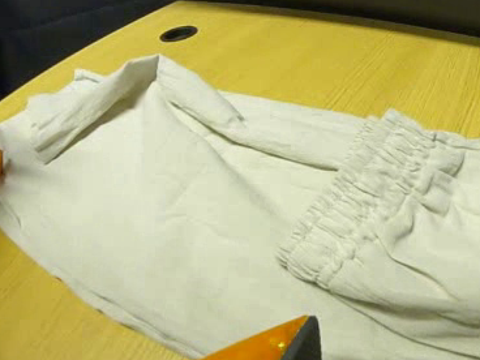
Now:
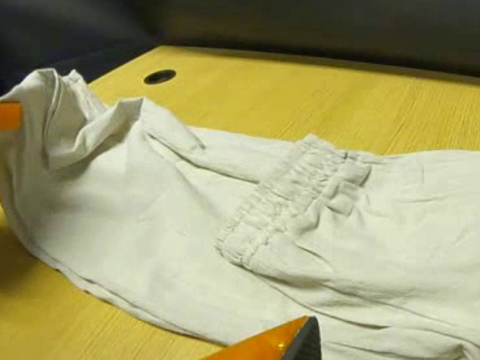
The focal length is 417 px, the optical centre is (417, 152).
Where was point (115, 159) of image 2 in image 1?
[127, 131]
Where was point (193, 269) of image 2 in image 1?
[245, 285]
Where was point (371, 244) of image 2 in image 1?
[478, 253]
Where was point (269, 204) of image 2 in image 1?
[352, 202]
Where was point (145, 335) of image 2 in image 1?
out of view
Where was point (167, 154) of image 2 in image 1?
[196, 127]
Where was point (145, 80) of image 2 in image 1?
[161, 37]
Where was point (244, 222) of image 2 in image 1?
[319, 227]
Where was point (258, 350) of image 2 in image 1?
on the gripper
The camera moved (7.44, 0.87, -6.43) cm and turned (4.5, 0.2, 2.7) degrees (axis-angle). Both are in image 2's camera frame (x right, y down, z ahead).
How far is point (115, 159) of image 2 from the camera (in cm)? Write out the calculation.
In image 1: (127, 131)
Lens distortion: too large to triangulate
Estimated depth: about 38.3 cm
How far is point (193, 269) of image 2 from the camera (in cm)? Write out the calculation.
In image 1: (245, 285)
Lens distortion: too large to triangulate
Estimated depth: about 27.6 cm
